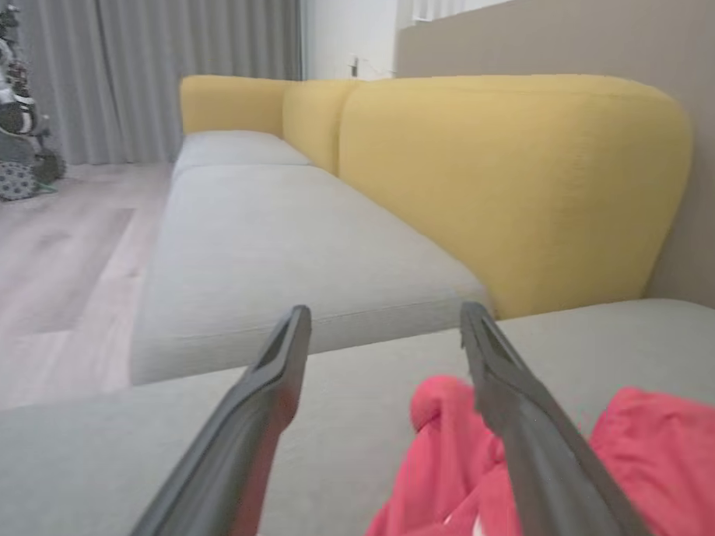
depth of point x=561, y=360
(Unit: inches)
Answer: Roughly 15.2 inches.
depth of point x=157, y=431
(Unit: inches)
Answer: Roughly 11.8 inches.
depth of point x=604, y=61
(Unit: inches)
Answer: Roughly 30.9 inches.
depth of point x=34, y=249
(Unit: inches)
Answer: Roughly 60.6 inches.
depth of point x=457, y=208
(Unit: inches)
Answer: Roughly 31.2 inches.
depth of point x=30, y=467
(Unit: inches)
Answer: Roughly 10.6 inches.
